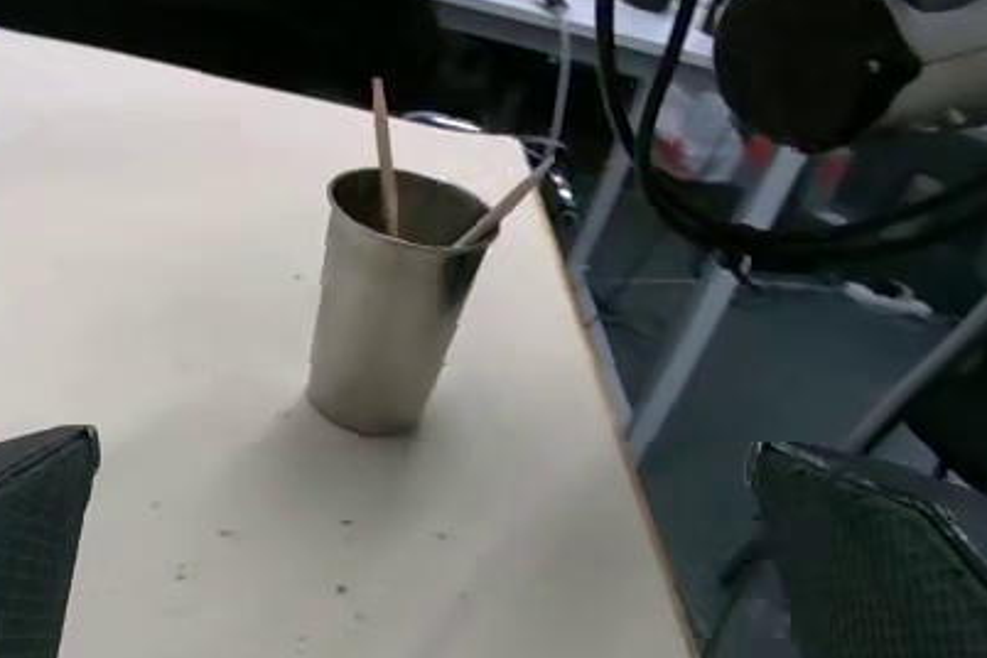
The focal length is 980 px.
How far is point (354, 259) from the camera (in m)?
0.33
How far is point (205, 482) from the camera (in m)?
0.33
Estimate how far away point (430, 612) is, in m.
0.30
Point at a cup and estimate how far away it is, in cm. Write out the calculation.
Location: (394, 308)
Endpoints: (388, 432), (416, 176)
Span in the image = √((416 - 388)² + (432 - 176)²) = 258 px
Actual span ≈ 9.6 cm
Distance from the camera = focal length × actual span / span in the image = 980 × 9.6 / 258 = 36.5 cm
